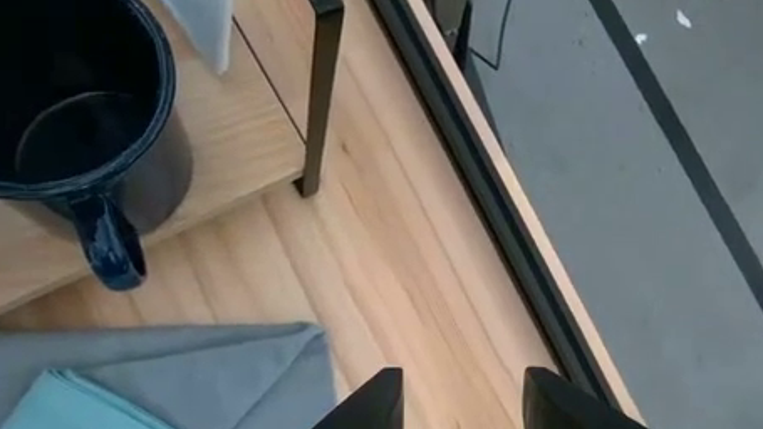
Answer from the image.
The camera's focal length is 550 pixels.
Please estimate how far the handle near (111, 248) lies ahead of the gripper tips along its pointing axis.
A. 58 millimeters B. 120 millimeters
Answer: B
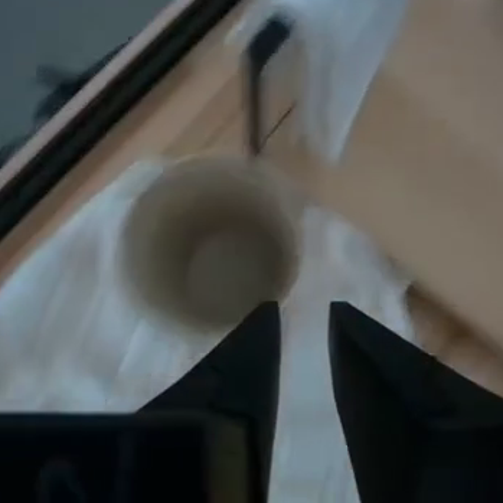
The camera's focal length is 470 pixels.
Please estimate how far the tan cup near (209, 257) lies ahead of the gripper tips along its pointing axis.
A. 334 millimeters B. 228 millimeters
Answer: B
